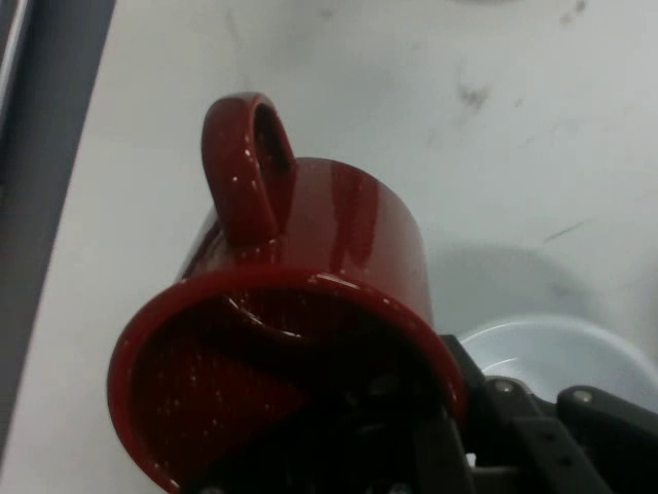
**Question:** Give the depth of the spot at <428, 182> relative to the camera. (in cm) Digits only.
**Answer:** 40.6

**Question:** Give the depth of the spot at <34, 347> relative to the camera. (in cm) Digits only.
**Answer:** 45.5

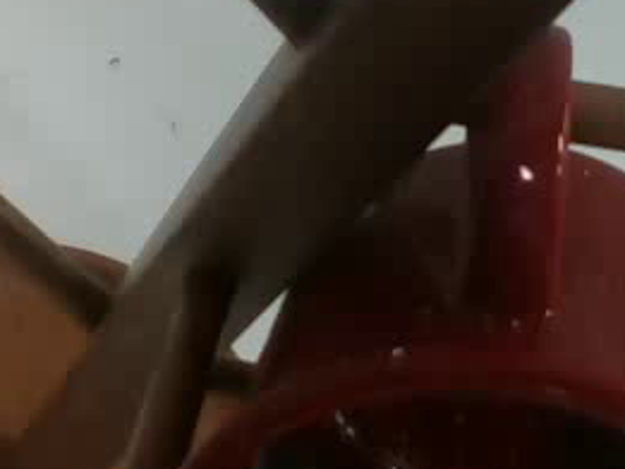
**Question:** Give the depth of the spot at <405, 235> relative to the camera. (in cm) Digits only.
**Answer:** 23.5

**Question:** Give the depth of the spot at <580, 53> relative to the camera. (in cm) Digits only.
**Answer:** 59.4

